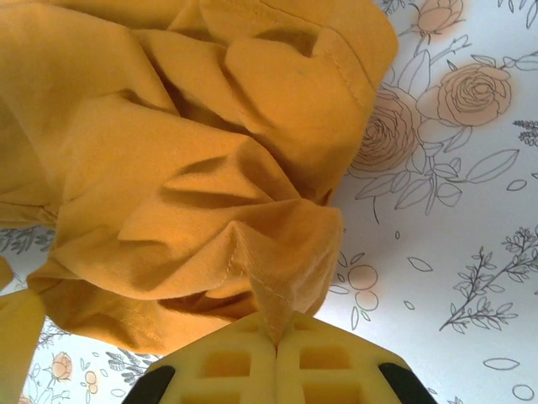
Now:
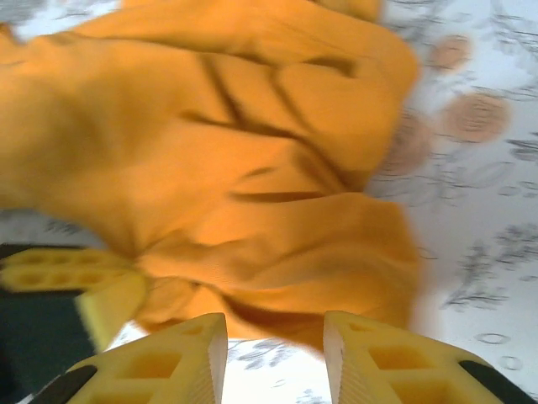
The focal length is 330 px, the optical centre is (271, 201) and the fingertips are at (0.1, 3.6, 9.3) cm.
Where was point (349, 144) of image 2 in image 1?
[309, 140]
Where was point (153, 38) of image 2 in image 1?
[80, 7]
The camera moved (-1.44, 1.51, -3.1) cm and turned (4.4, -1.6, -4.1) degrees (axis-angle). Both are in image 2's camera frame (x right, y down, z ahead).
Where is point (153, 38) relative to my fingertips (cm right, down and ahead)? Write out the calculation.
Match in image 1: (80, 7)
Lens distortion: small
With the camera's turn undone = (80, 7) rotated by (-4.4, 1.6, 4.1) degrees = (112, 30)
Parallax in x = 112 - 153 = -41 px
Pixels from centre = 112 - 271 = -159 px
Depth = (focal length · move right - pixels from centre · move ahead) / parallax = (330 · (-1.44) - (-159) · (-3.1)) / (-41) = (-475.2 - 492.9) / (-41) = -968.1 / (-41) = 23.6 cm
Right of the camera ≈ -8.6 cm
Down from the camera ≈ -11.8 cm
From the fingertips = (right, down, depth) - fingertips = (-8.6, -11.8, 23.6) - (0.1, 3.6, 9.3) = (-8.7, -15.4, 14.3) cm
Between the fingers? no
